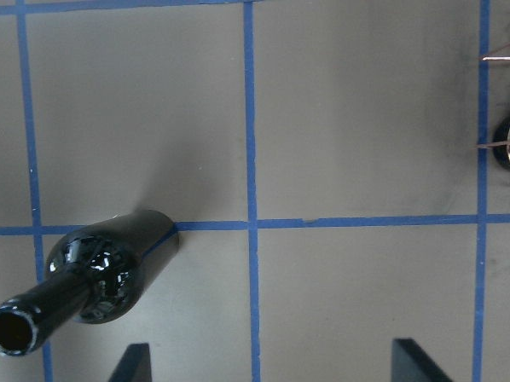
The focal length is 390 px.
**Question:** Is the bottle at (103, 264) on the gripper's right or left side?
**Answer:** Left.

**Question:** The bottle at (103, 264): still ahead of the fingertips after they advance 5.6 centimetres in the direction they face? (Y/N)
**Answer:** Y.

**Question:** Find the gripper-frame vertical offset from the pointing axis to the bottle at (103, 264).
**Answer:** 0.8 centimetres up.

